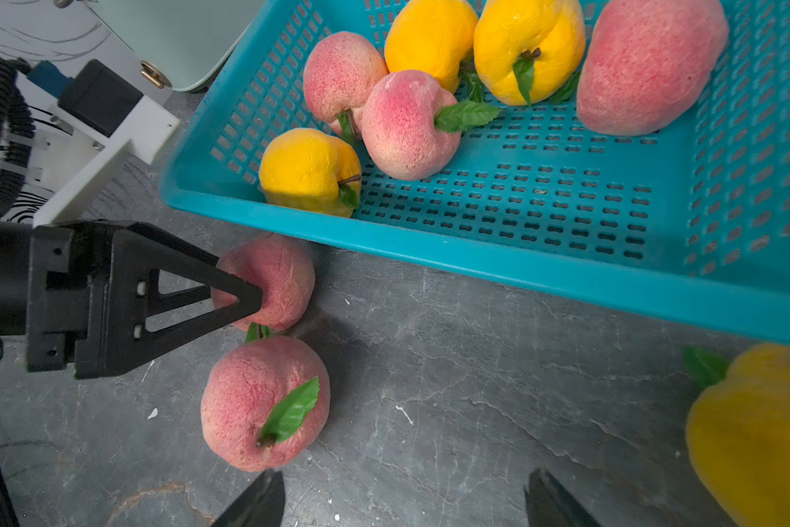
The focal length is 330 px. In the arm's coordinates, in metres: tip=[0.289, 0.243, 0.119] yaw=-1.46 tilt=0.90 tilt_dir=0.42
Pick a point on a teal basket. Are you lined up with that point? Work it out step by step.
Teal basket: at (714, 223)
Spot straight below the gripper: (476, 429)
Offset right in the picture ≈ 0.130 m
Offset up in the picture ≈ 0.091 m
Picture right, in the arm's axes = (cos(yaw), sin(yaw)) = (cos(-1.46), sin(-1.46)) = (0.111, -0.994)
Picture up, in the arm's axes = (-sin(yaw), cos(yaw)) = (0.994, 0.111)
Move = offset right × picture right + offset up × picture up = 0.130 × (0.111, -0.994) + 0.091 × (0.994, 0.111) = (0.105, -0.119) m
Target = tip + move = (0.289, 0.243) + (0.105, -0.119) = (0.394, 0.124) m
Distance to move = √(0.105² + (-0.119)²) = 0.159 m
Lined up (within 0.02 m)? 0.159 ≥ 0.02, so no
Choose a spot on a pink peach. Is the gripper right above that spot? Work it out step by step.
Pink peach: at (410, 150)
Spot straight below the gripper: (476, 429)
Offset right in the picture ≈ -0.026 m
Offset up in the picture ≈ 0.166 m
Picture right, in the arm's axes = (cos(yaw), sin(yaw)) = (cos(-1.46), sin(-1.46)) = (0.111, -0.994)
Picture up, in the arm's axes = (-sin(yaw), cos(yaw)) = (0.994, 0.111)
Move = offset right × picture right + offset up × picture up = -0.026 × (0.111, -0.994) + 0.166 × (0.994, 0.111) = (0.162, 0.044) m
Target = tip + move = (0.289, 0.243) + (0.162, 0.044) = (0.451, 0.287) m
Distance to move = √(0.162² + 0.044²) = 0.168 m
Lined up (within 0.02 m)? 0.168 ≥ 0.02, so no
